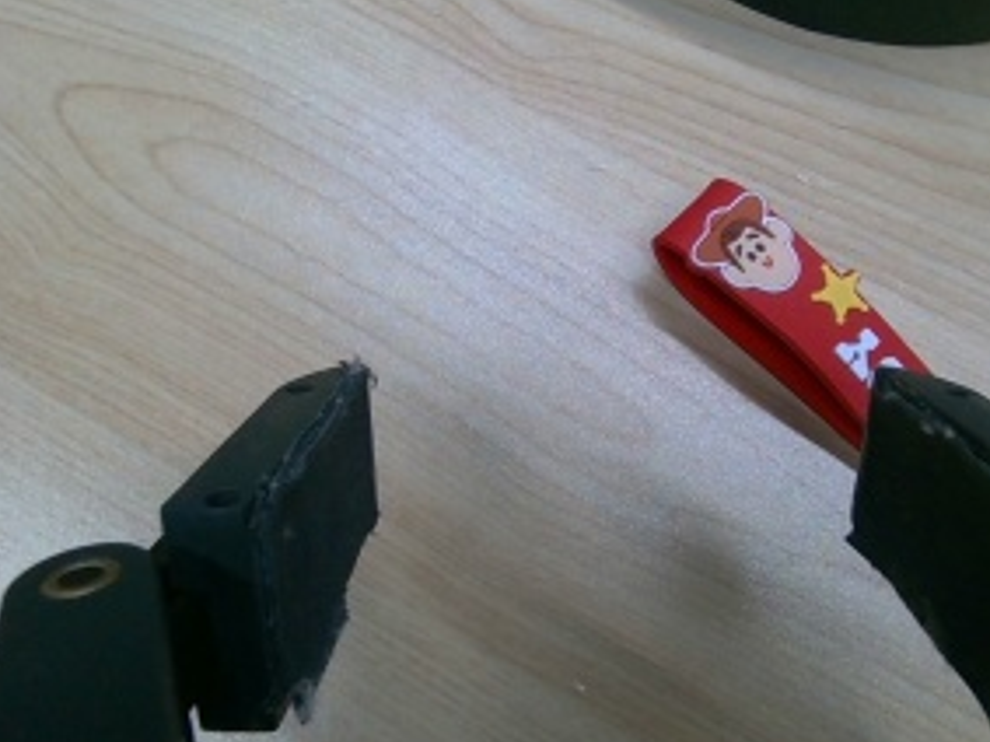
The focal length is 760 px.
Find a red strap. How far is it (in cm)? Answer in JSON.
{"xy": [760, 281], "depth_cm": 12.4}
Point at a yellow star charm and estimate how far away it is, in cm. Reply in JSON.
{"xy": [841, 285], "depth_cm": 12.6}
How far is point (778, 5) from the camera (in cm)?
15.8
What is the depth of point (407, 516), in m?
0.122
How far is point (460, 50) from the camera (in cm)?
15.1
